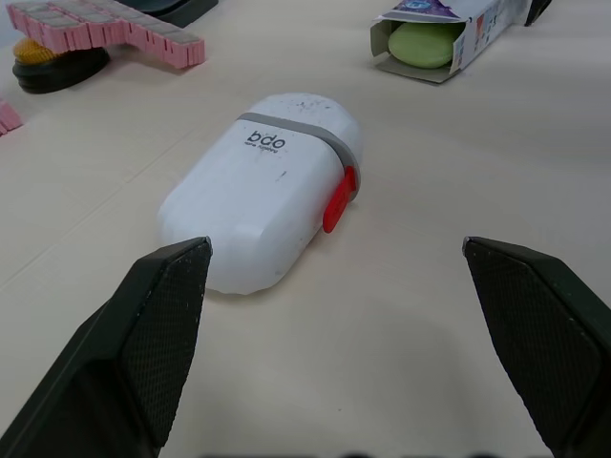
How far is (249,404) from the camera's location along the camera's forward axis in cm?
12.3

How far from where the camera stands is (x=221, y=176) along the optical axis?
0.524 feet

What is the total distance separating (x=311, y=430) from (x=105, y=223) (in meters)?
0.155

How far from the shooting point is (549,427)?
69 millimetres

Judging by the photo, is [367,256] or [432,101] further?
[432,101]

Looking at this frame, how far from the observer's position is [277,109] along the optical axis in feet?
0.615

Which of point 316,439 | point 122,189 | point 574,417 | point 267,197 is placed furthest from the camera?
point 122,189

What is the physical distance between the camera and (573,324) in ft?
0.202

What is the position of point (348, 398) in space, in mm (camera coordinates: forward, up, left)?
(121, -55, -14)

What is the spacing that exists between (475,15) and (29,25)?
331 mm

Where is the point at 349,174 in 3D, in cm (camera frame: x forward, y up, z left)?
(17.0, 2.5, -1.9)

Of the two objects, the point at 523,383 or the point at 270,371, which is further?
the point at 270,371

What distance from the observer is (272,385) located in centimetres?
12.9

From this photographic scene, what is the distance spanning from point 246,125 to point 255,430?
0.132 m

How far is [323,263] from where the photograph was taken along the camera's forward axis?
0.553 feet

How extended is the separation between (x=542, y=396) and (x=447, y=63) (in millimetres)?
248

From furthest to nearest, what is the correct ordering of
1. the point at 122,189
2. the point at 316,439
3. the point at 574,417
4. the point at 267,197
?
the point at 122,189 > the point at 267,197 > the point at 316,439 > the point at 574,417

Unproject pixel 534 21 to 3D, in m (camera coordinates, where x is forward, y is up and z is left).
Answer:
(0.293, 0.164, -0.179)

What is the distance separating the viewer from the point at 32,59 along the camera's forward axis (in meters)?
0.308

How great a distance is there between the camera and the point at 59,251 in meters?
0.193

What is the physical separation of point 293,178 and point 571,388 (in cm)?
11.5

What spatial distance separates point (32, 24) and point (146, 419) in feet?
1.138

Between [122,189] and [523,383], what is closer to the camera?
[523,383]
